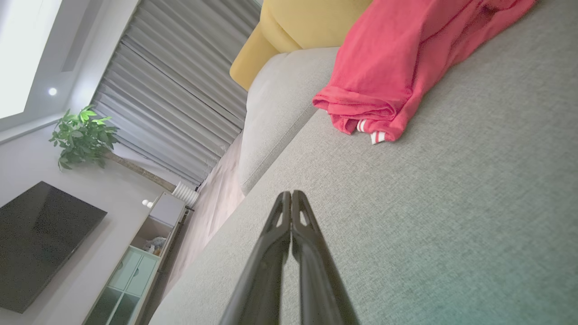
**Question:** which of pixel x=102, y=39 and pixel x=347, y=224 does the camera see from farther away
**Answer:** pixel x=102, y=39

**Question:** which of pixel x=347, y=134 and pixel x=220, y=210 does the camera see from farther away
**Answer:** pixel x=220, y=210

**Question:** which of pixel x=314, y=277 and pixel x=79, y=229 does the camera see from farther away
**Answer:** pixel x=79, y=229

